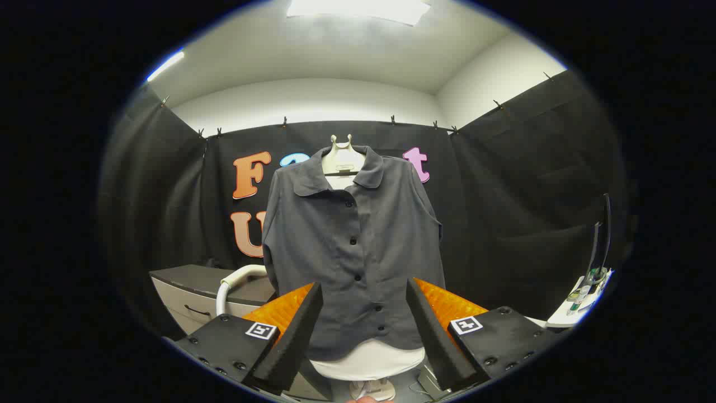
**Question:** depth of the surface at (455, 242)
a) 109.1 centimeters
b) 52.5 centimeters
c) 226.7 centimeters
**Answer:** a) 109.1 centimeters

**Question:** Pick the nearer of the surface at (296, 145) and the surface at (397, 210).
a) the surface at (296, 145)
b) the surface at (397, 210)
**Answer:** b) the surface at (397, 210)

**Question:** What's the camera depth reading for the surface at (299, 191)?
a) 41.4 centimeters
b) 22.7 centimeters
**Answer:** a) 41.4 centimeters

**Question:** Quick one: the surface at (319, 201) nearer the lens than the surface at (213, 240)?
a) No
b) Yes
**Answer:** b) Yes

